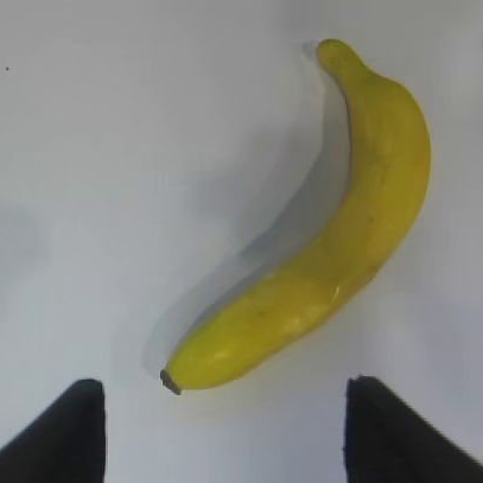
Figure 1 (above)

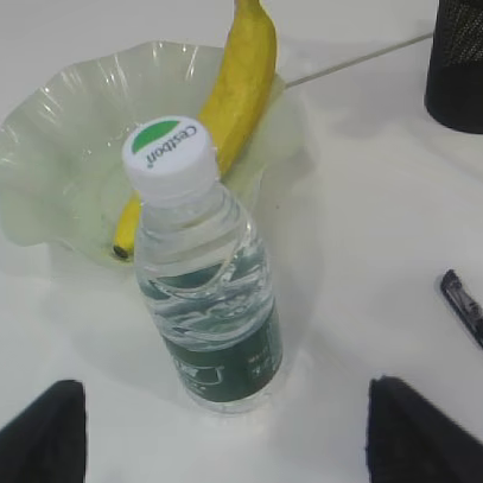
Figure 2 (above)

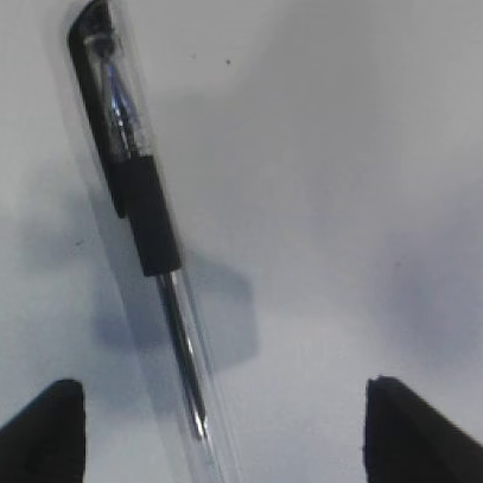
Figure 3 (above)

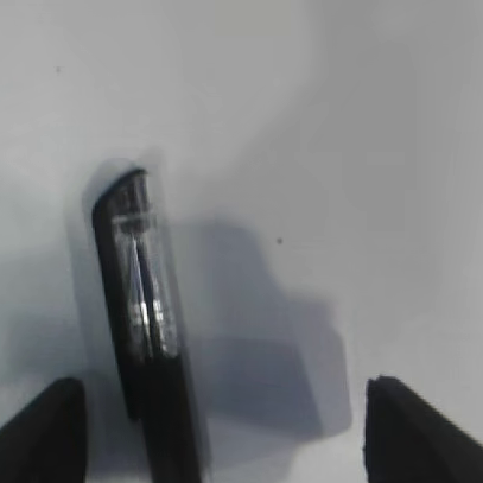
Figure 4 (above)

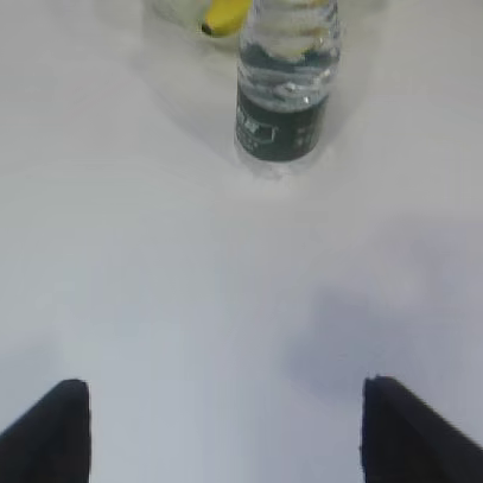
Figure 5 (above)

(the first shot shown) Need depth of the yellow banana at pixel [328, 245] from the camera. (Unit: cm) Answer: About 27.3 cm.
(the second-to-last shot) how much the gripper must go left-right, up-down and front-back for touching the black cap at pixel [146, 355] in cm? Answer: Left 1.6 cm; up 1.5 cm; forward 0.0 cm.
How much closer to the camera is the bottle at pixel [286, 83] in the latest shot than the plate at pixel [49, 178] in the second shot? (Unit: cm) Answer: 11.2 cm.
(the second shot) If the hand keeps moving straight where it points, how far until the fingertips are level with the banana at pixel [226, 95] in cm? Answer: About 32.0 cm.
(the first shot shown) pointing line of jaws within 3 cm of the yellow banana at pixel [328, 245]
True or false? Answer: False.
